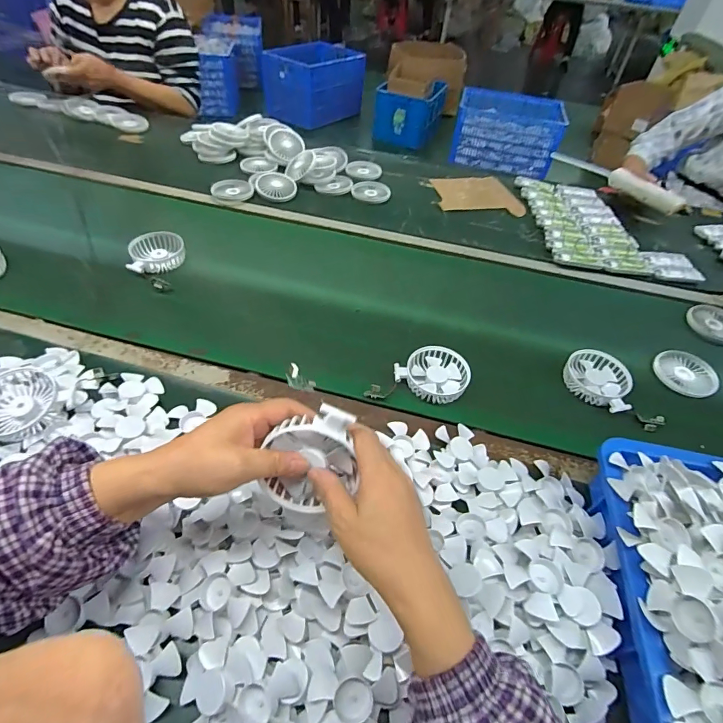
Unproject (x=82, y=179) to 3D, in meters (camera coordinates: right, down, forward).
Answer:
(-0.648, -0.423, 0.967)

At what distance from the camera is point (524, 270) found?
82.7 cm

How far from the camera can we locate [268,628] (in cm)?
38.1

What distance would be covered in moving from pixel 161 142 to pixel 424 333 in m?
0.954

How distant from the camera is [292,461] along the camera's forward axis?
1.117 ft

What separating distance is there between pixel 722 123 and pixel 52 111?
1838 mm

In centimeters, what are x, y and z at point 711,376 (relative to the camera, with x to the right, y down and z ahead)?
(55.6, 2.4, 66.2)

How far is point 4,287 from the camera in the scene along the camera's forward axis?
0.706m

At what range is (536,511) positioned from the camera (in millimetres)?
459

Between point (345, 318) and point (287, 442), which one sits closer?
point (287, 442)

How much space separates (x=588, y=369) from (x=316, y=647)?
52.6cm

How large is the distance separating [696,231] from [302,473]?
115.1 centimetres

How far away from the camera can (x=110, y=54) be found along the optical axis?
1.281 meters

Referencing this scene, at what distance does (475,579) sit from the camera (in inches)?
15.27

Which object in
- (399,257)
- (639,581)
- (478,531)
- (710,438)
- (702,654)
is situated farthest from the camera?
(399,257)

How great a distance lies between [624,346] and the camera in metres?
0.693

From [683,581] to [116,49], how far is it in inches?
70.01

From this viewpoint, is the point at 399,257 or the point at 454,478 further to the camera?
the point at 399,257

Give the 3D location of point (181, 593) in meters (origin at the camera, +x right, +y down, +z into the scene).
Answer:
(-0.172, 0.221, 0.397)

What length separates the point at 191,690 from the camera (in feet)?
1.168

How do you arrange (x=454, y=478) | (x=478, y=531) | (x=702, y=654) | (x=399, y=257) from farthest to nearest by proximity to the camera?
(x=399, y=257), (x=454, y=478), (x=478, y=531), (x=702, y=654)

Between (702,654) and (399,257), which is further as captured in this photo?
(399,257)

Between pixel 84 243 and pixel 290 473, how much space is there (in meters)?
0.714
